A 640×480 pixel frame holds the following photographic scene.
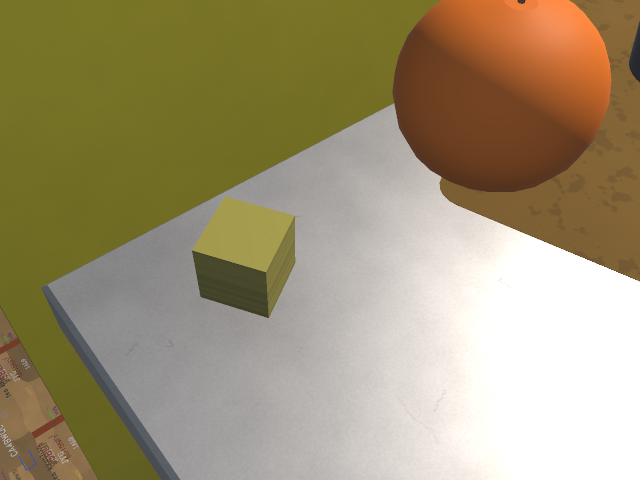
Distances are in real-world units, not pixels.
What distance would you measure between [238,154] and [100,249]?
122 mm

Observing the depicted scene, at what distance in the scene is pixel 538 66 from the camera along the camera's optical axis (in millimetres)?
223

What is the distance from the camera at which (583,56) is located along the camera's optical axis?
22.8 cm

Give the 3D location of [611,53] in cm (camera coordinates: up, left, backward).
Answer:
(9.1, -14.2, -34.0)

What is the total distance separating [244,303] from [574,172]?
0.147 m

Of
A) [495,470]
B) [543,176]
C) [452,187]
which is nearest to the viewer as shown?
[495,470]

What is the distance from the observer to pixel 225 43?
451 mm

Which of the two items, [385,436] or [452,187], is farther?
[452,187]

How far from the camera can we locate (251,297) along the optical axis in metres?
0.230

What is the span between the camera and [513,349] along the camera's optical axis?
230 millimetres

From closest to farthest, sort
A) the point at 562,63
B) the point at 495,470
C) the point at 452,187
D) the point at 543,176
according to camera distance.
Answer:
the point at 495,470 → the point at 562,63 → the point at 543,176 → the point at 452,187

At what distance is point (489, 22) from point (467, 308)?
96 millimetres

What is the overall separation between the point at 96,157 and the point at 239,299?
247 millimetres

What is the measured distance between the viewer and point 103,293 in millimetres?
241

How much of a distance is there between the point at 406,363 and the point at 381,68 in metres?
0.394

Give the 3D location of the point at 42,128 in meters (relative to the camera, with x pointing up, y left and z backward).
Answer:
(0.064, 0.160, -0.402)

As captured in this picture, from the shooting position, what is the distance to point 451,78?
0.230 meters

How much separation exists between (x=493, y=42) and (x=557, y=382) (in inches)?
4.37

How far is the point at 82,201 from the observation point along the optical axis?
0.456 metres

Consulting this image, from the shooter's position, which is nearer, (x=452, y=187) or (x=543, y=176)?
(x=543, y=176)

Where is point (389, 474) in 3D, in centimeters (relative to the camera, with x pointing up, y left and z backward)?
(-6.8, -2.0, -20.2)

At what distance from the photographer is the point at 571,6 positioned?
240 millimetres

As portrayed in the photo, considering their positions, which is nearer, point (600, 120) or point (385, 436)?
point (385, 436)
